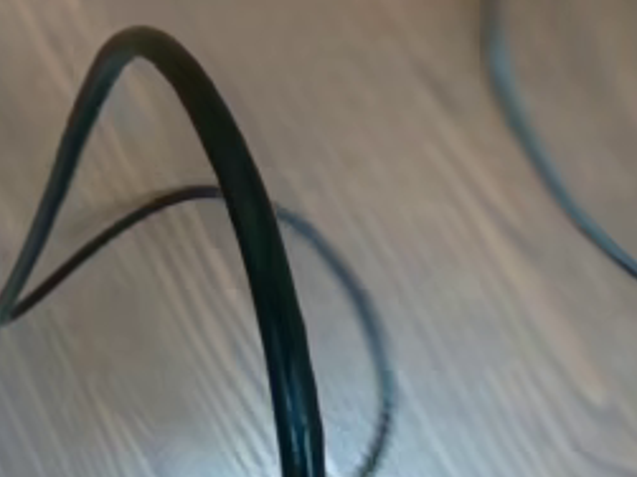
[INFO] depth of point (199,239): 0.34m
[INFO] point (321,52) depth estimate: 0.36m
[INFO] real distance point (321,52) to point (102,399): 0.17m
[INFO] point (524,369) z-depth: 0.36m
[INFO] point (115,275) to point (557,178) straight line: 0.20m
